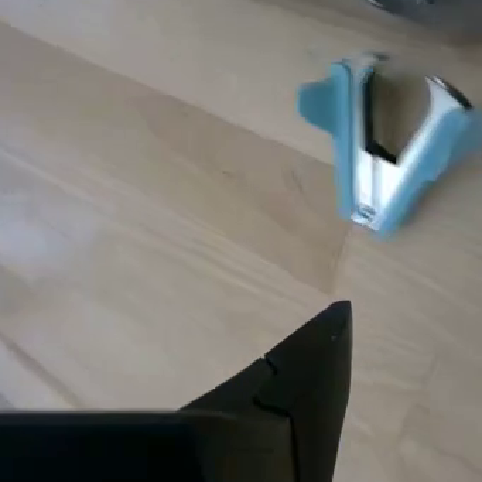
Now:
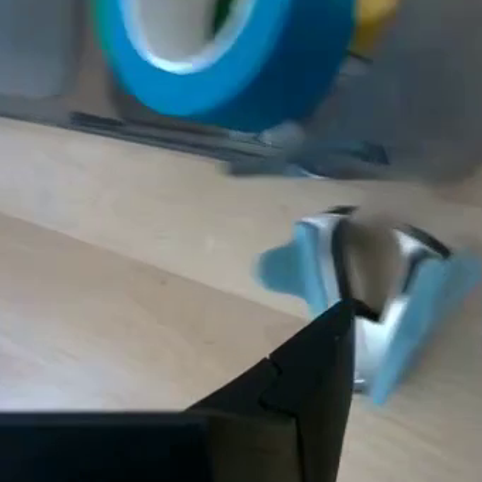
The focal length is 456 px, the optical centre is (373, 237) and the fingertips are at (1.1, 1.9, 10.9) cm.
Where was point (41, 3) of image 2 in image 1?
out of view
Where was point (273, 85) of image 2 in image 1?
out of view
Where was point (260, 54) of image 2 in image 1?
out of view
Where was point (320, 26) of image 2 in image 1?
out of view
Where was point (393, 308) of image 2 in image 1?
[411, 153]
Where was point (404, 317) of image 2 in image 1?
[420, 163]
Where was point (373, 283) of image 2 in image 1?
[395, 127]
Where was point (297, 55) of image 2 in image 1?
out of view
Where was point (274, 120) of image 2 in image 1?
out of view
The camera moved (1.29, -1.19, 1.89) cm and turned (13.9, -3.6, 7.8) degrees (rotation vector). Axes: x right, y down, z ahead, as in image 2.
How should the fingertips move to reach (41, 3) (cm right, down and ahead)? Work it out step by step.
In image 1: out of view, so can't triangulate
Depth by eye ≈ 18.1 cm
Right of the camera ≈ -13.4 cm
Down from the camera ≈ -9.4 cm
From the fingertips = (right, down, depth) - fingertips = (-13.4, -9.4, 18.1) - (1.1, 1.9, 10.9) = (-14.5, -11.3, 7.2) cm
Between the fingers? no
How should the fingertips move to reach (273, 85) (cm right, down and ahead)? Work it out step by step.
In image 1: out of view, so can't triangulate
Depth by eye ≈ 10.3 cm
Right of the camera = (x - centre x) * depth / focal length = (273 - 373) * 10.3 / 456 = -2.3 cm
Down from the camera = (y - centre y) * depth / focal length = (85 - 237) * 10.3 / 456 = -3.4 cm
From the fingertips = (right, down, depth) - fingertips = (-2.3, -3.4, 10.3) - (1.1, 1.9, 10.9) = (-3.4, -5.3, -0.6) cm
Between the fingers? no
